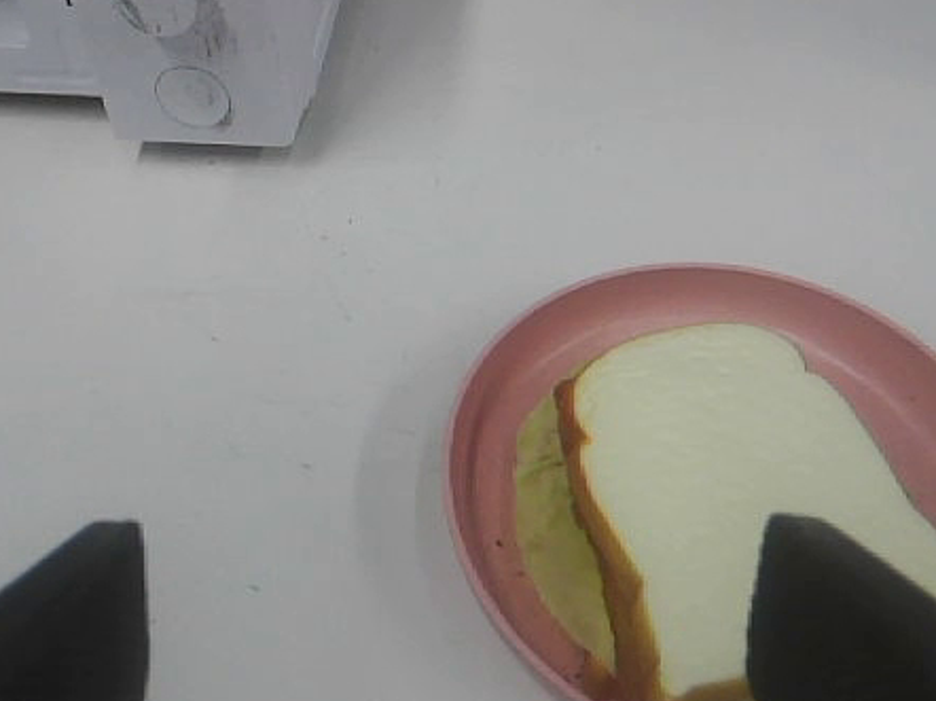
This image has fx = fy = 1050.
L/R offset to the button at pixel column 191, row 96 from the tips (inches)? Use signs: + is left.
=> 4.6
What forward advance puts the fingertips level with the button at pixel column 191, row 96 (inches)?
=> 16.5
